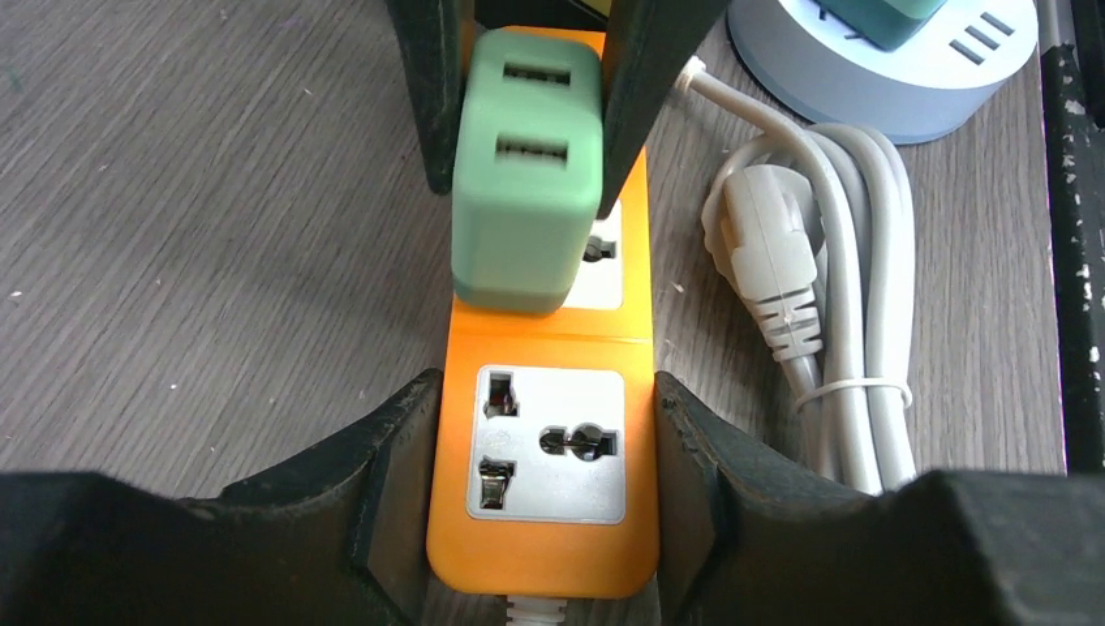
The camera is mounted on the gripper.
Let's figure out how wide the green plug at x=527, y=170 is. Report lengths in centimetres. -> about 2.5 cm
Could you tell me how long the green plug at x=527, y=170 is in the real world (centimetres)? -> about 5.5 cm
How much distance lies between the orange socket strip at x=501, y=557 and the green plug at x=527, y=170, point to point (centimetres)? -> about 7.5 cm
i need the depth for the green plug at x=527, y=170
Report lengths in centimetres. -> about 9.4 cm
